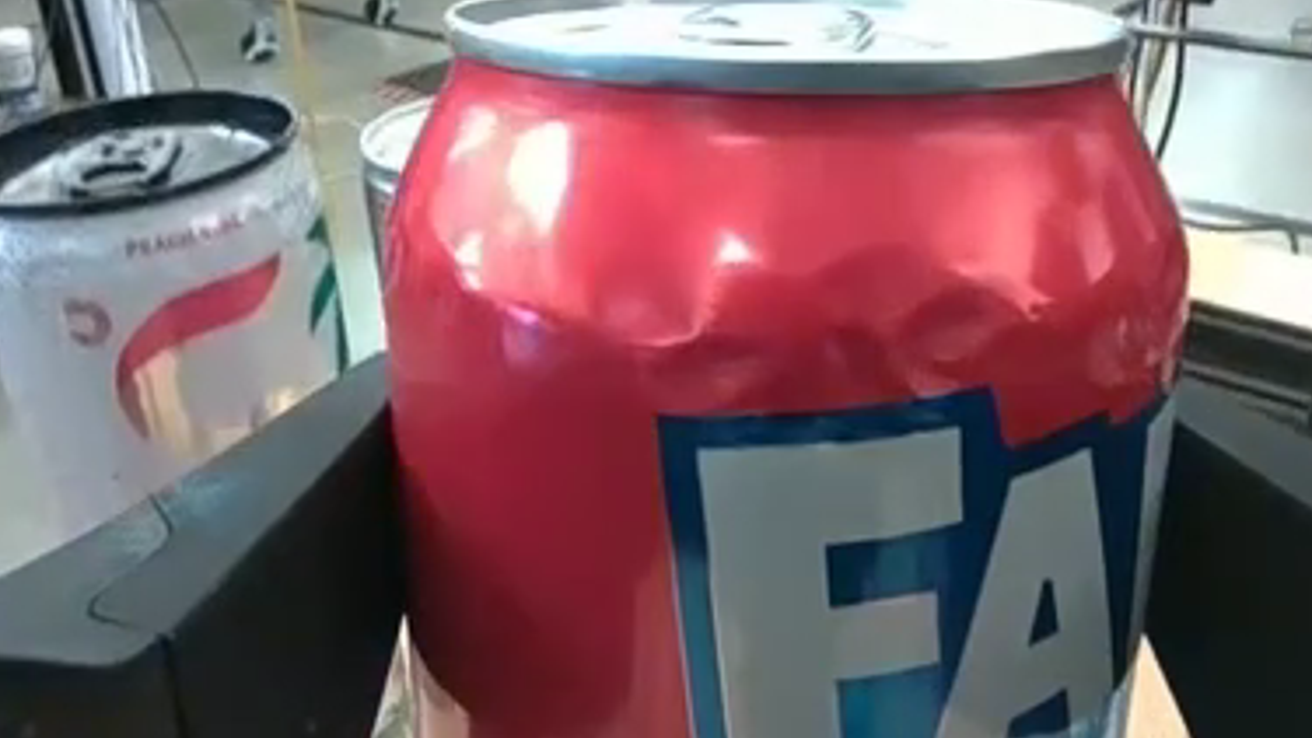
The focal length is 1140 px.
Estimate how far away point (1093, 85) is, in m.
0.076
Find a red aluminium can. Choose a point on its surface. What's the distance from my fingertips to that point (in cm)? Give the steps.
Where the fingertips would meet: at (765, 408), depth ≈ 11.0 cm
Red aluminium can: at (785, 264), depth ≈ 6.6 cm
Forward = object depth - fingertip depth = 6.6 - 11.0 = -4.4 cm
Right of the fingertips ≈ -0.3 cm
Down from the fingertips ≈ -1.6 cm
Total distance = sqrt(forward^2 + right^2 + down^2) = sqrt((-4.4)^2 + (-0.3)^2 + (-1.6)^2) = 4.7 cm
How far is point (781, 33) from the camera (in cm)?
7.7
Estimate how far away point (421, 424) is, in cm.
8.1
